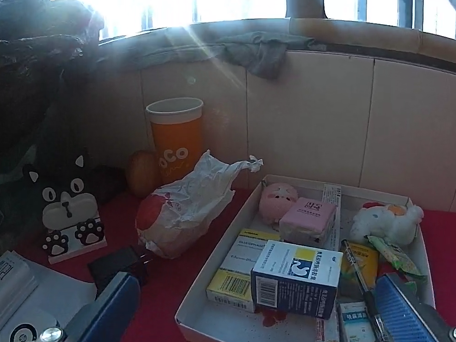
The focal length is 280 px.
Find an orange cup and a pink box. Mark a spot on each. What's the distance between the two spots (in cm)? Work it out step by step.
Orange cup: at (174, 119), depth ≈ 37.4 cm
Pink box: at (306, 223), depth ≈ 30.2 cm
Offset across the image ≈ 21.6 cm
Depth offset = 37.4 − 30.2 = 7.2 cm
Straight-line distance = √(offset across the image² + depth offset²) = √(21.6² + 7.2²) = 22.8 cm
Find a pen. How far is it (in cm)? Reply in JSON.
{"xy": [375, 326], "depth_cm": 23.6}
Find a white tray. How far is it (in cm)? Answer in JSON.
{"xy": [222, 328], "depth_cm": 27.2}
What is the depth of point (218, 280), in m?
0.304
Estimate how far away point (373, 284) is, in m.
0.285
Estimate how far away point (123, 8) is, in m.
0.549
